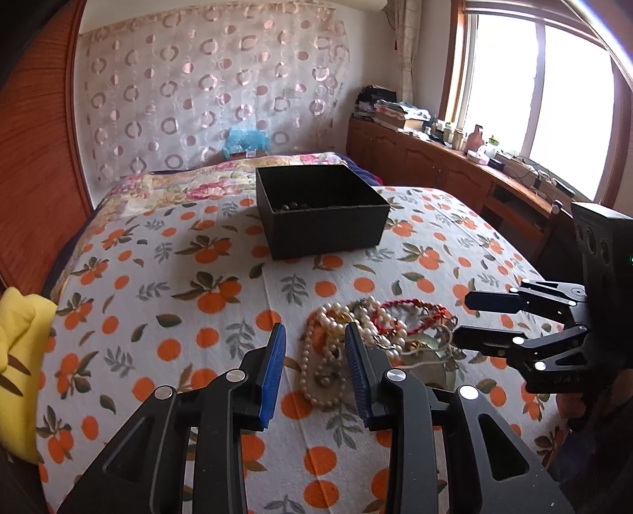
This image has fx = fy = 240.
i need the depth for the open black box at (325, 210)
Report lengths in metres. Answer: around 0.224 metres
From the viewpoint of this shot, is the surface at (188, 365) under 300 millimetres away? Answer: yes
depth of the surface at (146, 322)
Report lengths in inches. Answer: around 6.9 inches
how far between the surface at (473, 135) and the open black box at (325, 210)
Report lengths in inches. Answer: around 65.5 inches
